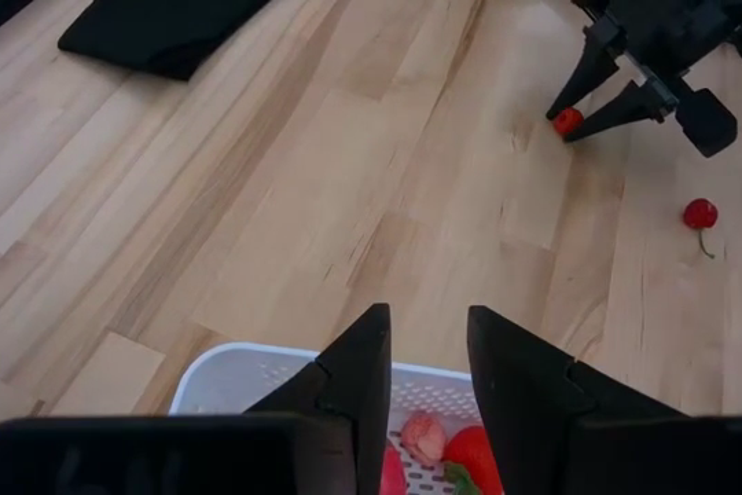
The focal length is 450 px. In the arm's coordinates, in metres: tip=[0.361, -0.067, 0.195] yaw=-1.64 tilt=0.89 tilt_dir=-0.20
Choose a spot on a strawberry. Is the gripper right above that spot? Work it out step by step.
Strawberry: pixel (466, 451)
Where the gripper would land: (356, 442)
Error right in the picture ≈ 0.059 m
Error up in the picture ≈ -0.008 m
Picture right, in the arm's axes = (cos(yaw), sin(yaw)) = (cos(-1.64), sin(-1.64)) = (-0.069, -0.998)
Picture up, in the arm's axes = (-sin(yaw), cos(yaw)) = (0.998, -0.069)
Move = error right × picture right + error up × picture up = 0.059 × (-0.069, -0.998) + (-0.008) × (0.998, -0.069) = (-0.012, -0.058) m
New position = tip + move = (0.361, -0.067) + (-0.012, -0.058) = (0.349, -0.125) m
Distance to move = √((-0.012)² + (-0.058)²) = 0.059 m
Lined up (within 0.02 m)? 0.059 ≥ 0.02, so no
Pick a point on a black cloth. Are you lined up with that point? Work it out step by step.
Black cloth: pixel (155, 36)
Where the gripper would land: (356, 442)
Error right in the picture ≈ -0.194 m
Error up in the picture ≈ 0.320 m
Picture right, in the arm's axes = (cos(yaw), sin(yaw)) = (cos(-1.64), sin(-1.64)) = (-0.069, -0.998)
Picture up, in the arm's axes = (-sin(yaw), cos(yaw)) = (0.998, -0.069)
Move = error right × picture right + error up × picture up = -0.194 × (-0.069, -0.998) + 0.320 × (0.998, -0.069) = (0.333, 0.172) m
New position = tip + move = (0.361, -0.067) + (0.333, 0.172) = (0.694, 0.105) m
Distance to move = √(0.333² + 0.172²) = 0.375 m
Lined up (within 0.02 m)? 0.375 ≥ 0.02, so no
